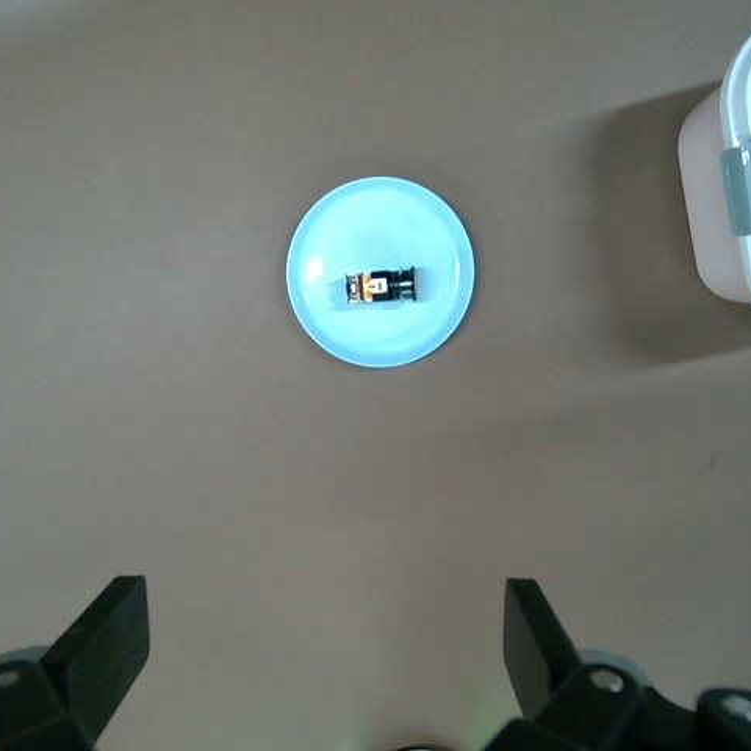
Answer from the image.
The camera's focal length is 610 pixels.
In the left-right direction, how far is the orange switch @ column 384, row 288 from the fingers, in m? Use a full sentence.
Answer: The sideways correction needed to align the end effector with the orange switch @ column 384, row 288 is 0.028 m right.
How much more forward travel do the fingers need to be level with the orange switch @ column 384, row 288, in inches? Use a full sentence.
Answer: Looking down the gripper's axis, the fingertips are behind the orange switch @ column 384, row 288 by 17.1 in.
